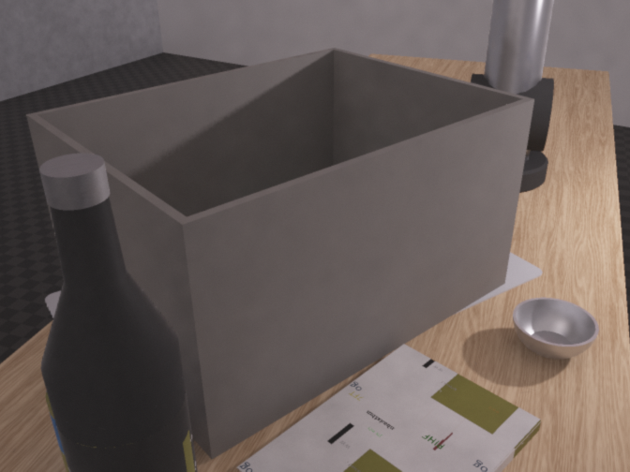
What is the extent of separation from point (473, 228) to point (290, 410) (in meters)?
0.262

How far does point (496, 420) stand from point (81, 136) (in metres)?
0.485

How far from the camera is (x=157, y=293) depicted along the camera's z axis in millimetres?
503

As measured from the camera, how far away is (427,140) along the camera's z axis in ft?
1.834

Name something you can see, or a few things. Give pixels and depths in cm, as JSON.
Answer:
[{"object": "bowl", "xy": [554, 327], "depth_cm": 67.3}, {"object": "bottle", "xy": [108, 341], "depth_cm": 33.2}]

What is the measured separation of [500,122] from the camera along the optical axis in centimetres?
62.2

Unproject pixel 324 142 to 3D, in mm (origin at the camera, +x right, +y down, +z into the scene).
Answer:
(14, -128, 890)

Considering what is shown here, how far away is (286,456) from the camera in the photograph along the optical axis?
52.0 centimetres

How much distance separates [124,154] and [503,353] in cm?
44.9

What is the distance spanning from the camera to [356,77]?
822mm

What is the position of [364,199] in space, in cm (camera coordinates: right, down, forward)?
(4.1, -3.0, 53.4)

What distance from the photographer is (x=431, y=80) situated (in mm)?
729

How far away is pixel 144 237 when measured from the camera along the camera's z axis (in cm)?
48.4

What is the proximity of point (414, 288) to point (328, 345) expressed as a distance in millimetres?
113

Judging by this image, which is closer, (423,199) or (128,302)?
(128,302)

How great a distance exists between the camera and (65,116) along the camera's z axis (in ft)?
2.106

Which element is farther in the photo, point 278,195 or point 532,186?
point 532,186
